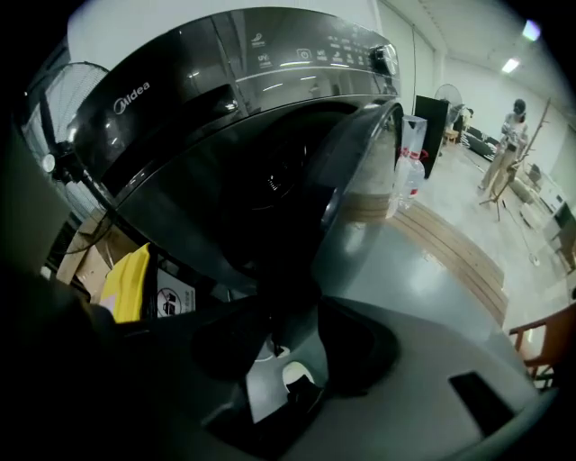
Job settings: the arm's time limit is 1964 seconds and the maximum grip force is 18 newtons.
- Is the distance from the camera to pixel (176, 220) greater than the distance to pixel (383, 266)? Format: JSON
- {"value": false}
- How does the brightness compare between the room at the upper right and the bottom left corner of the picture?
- The room at the upper right is brightly lit, while the bottom left corner is very dark.
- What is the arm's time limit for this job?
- 1964 seconds
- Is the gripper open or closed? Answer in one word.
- Open
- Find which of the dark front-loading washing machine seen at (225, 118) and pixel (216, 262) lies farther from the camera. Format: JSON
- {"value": "pixel (216, 262)"}
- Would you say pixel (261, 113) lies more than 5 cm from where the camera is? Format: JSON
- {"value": true}
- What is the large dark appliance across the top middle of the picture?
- A Midea front-loading washing machine
